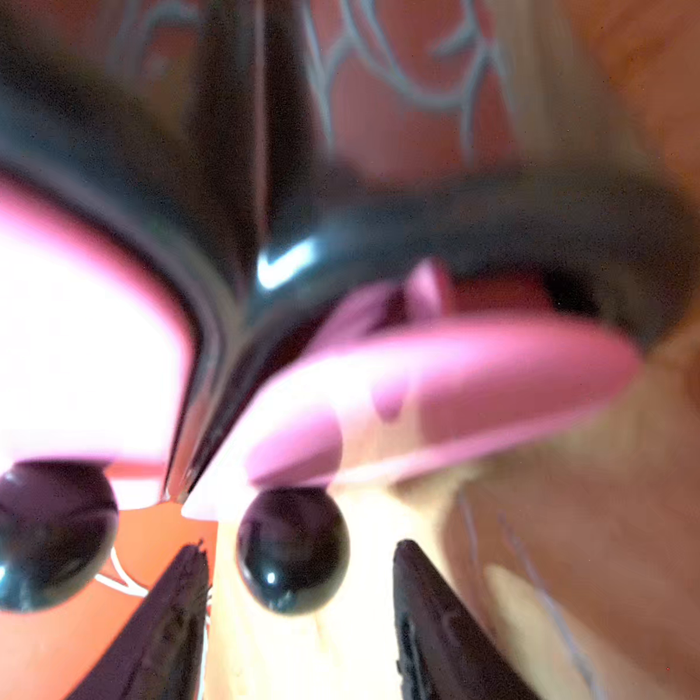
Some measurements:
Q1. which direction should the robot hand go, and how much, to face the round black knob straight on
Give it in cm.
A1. left 0.2 and up 1.6

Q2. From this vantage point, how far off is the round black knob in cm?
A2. 8.0

